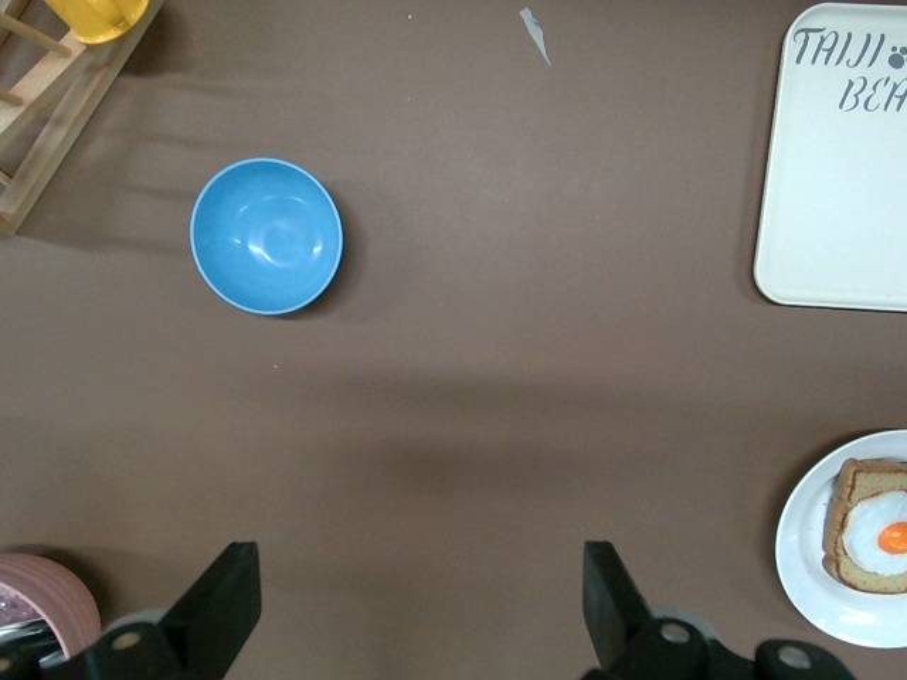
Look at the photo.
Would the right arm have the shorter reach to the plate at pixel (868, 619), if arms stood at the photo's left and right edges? yes
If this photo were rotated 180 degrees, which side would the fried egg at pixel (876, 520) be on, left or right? left
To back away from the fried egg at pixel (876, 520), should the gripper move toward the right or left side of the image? left
